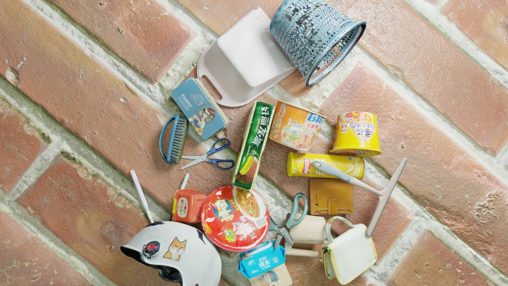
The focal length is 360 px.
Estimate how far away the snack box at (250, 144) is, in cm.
102.4
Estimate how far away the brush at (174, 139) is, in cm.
104.0
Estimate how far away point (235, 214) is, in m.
0.98
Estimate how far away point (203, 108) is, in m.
1.01
